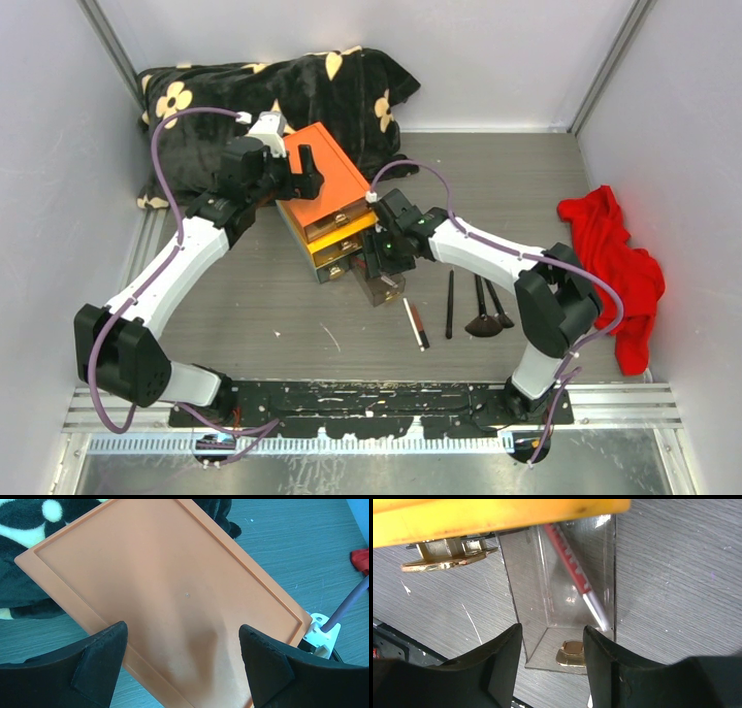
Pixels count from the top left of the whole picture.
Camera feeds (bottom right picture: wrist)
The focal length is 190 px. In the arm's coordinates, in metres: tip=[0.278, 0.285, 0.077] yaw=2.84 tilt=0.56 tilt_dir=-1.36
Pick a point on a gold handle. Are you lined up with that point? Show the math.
Gold handle: at (573, 652)
Where the gripper would land: (569, 600)
Error right in the picture ~ 0.014 m
Error up in the picture ~ -0.038 m
Picture right, in the arm's axes = (cos(yaw), sin(yaw)) = (cos(2.84), sin(2.84)) = (-0.955, 0.297)
Picture up, in the arm's axes = (-sin(yaw), cos(yaw)) = (-0.297, -0.955)
Move = error right * picture right + error up * picture up = 0.014 * (-0.955, 0.297) + (-0.038) * (-0.297, -0.955) = (-0.002, 0.040) m
New position = tip + move = (0.278, 0.285) + (-0.002, 0.040) = (0.276, 0.325) m
Length of the move = sqrt((-0.002)**2 + 0.040**2) = 0.040 m
Lined up (within 0.02 m)? 0.040 >= 0.02, so no
